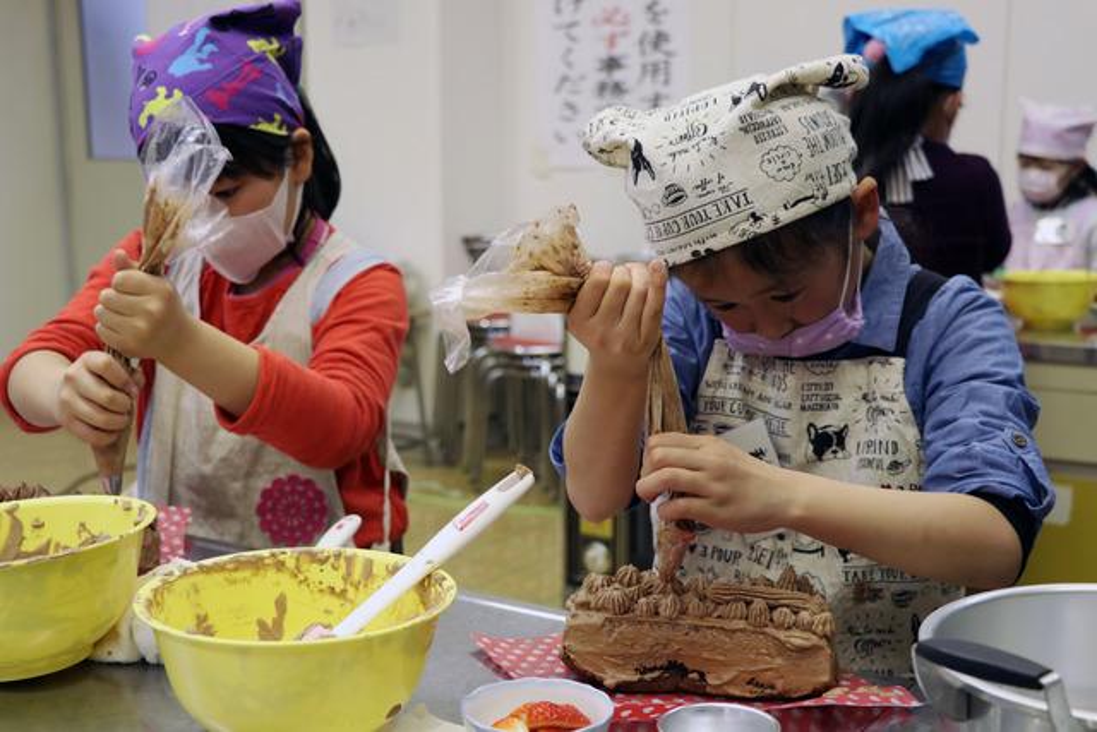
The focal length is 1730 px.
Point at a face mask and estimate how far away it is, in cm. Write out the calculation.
Position in the image: (809, 333)
Edges: (732, 350), (859, 304)
Size in the image = sqrt((859 - 732)**2 + (350 - 304)**2) = 135 px
Physical size ~ 11.2 cm
Distance = focal length * physical size / size in the image = 1730 * 11.2 / 135 = 143.5 cm
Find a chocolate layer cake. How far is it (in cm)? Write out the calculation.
Position in the image: (700, 635)
Edges: (566, 628), (830, 645)
Size in the image = sqrt((830 - 566)**2 + (645 - 628)**2) = 265 px
Physical size ~ 19.2 cm
Distance = focal length * physical size / size in the image = 1730 * 19.2 / 265 = 125.3 cm
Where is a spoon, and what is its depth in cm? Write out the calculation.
Position in the image: (432, 554)
Edges: (302, 640), (532, 474)
Size in the image = sqrt((532 - 302)**2 + (640 - 474)**2) = 284 px
Physical size ~ 19.9 cm
Distance = focal length * physical size / size in the image = 1730 * 19.9 / 284 = 121.2 cm
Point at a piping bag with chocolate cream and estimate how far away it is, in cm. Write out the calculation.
Position in the image: (168, 220)
Edges: (107, 491), (192, 103)
Size in the image = sqrt((192 - 107)**2 + (491 - 103)**2) = 397 px
Physical size ~ 33.1 cm
Distance = focal length * physical size / size in the image = 1730 * 33.1 / 397 = 144.2 cm
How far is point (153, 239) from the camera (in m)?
1.40
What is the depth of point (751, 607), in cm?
126.2
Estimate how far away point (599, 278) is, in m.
1.25
